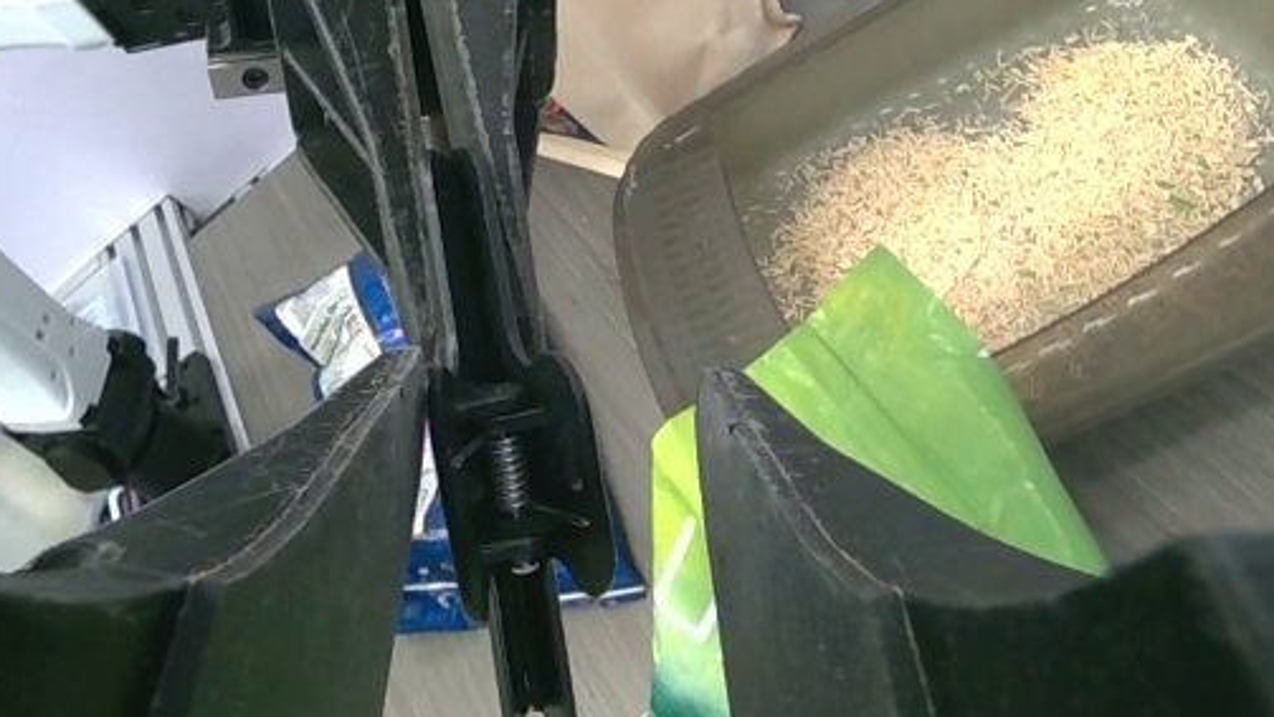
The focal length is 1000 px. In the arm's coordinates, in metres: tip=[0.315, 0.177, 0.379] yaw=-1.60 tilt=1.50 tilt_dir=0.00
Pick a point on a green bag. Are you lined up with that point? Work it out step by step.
Green bag: pixel (890, 381)
Going straight down, the gripper lands at: (587, 403)
Error right in the image ≈ 0.029 m
Error up in the image ≈ 0.077 m
Image right, in the arm's axes = (cos(yaw), sin(yaw)) = (cos(-1.60), sin(-1.60)) = (-0.029, -1.000)
Image up, in the arm's axes = (-sin(yaw), cos(yaw)) = (1.000, -0.029)
Move = error right * image right + error up * image up = 0.029 * (-0.029, -1.000) + 0.077 * (1.000, -0.029) = (0.076, -0.031) m
Target = tip + move = (0.315, 0.177) + (0.076, -0.031) = (0.391, 0.146) m
Distance to move = sqrt(0.076^2 + (-0.031)^2) = 0.082 m
Lined up (within 0.02 m)? 0.082 >= 0.02, so no
